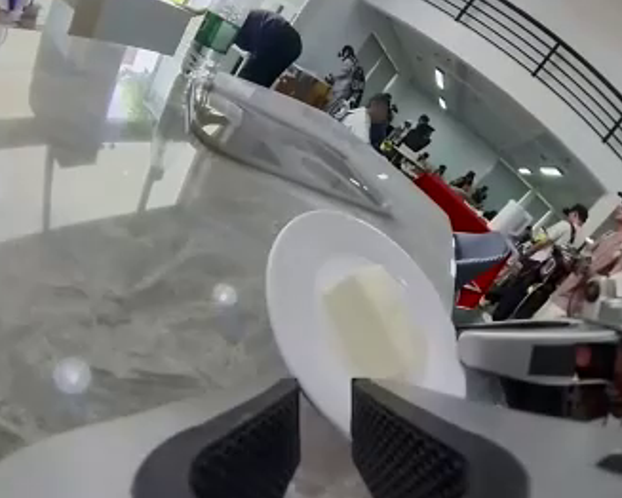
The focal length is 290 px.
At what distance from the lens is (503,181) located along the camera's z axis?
4898 millimetres

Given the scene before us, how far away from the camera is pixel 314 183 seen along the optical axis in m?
0.400

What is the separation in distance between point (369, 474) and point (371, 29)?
639.3cm

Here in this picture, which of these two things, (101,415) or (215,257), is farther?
(215,257)

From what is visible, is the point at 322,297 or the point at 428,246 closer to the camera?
the point at 322,297

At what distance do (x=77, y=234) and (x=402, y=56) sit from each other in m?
6.372

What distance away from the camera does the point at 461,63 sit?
3.780 meters

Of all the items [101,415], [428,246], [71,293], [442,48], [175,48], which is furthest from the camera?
[442,48]

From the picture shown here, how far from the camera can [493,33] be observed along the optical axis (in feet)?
10.813

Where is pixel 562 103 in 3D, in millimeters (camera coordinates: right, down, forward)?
(3737, -2140, 3101)

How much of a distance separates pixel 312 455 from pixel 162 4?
2055 mm

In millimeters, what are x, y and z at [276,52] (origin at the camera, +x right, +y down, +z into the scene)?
(-251, -1386, 1762)

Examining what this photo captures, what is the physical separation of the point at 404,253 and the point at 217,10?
1.565 ft

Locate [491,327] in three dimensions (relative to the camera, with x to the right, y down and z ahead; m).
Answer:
(0.135, 0.061, 0.190)

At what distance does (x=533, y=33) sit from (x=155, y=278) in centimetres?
562.4

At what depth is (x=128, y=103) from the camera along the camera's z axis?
0.267 meters

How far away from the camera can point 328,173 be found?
0.470 metres

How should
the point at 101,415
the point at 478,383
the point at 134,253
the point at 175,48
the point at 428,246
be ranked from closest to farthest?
the point at 101,415 < the point at 134,253 < the point at 478,383 < the point at 428,246 < the point at 175,48

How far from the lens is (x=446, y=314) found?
0.191 meters

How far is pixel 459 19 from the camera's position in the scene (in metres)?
3.457

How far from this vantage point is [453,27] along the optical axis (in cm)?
346.2

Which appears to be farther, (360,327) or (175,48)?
(175,48)

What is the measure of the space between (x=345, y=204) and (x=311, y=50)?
494.1 cm
